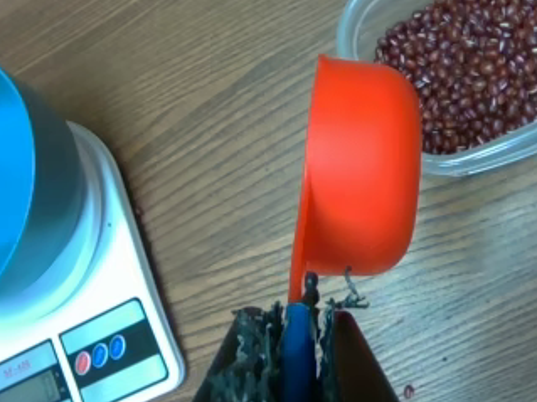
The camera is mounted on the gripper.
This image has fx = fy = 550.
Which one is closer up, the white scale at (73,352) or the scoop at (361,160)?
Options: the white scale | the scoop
the scoop

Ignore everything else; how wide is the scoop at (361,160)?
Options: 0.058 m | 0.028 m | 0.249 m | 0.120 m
0.028 m

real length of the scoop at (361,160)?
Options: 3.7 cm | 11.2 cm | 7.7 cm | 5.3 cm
5.3 cm

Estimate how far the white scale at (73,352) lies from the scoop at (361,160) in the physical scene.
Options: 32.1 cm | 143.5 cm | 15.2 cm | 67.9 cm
32.1 cm

